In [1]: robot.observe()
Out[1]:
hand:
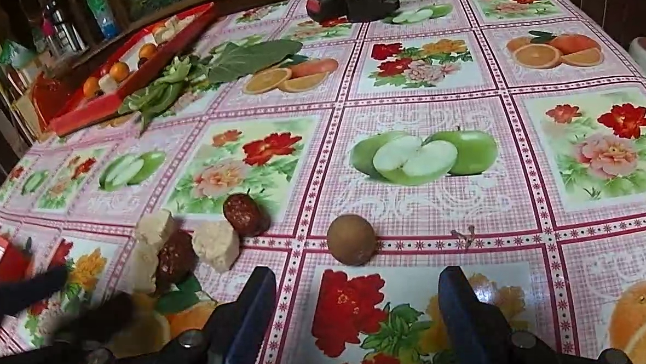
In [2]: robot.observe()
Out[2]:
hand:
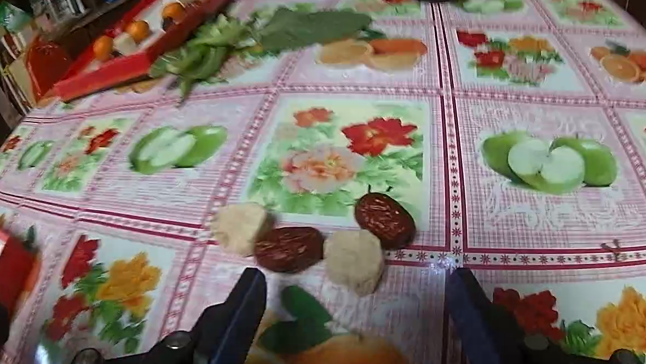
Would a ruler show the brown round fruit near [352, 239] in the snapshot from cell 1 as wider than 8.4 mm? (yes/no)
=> Yes.
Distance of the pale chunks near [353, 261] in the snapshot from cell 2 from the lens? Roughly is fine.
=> 110 mm.
